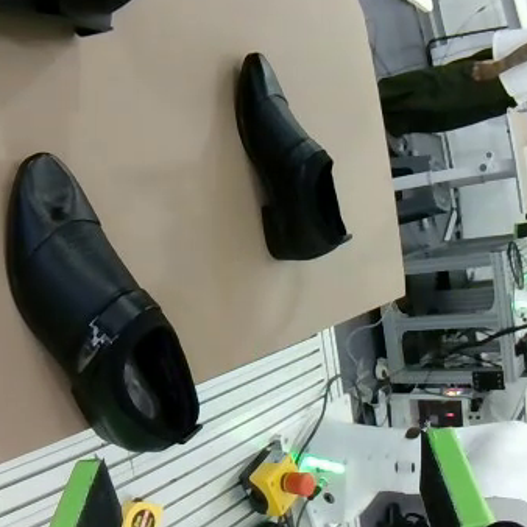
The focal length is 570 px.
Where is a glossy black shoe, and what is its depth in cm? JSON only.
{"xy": [103, 328], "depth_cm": 42.9}
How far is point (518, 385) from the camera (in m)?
2.522
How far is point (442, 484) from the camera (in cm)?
12.0
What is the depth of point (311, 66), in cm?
84.0
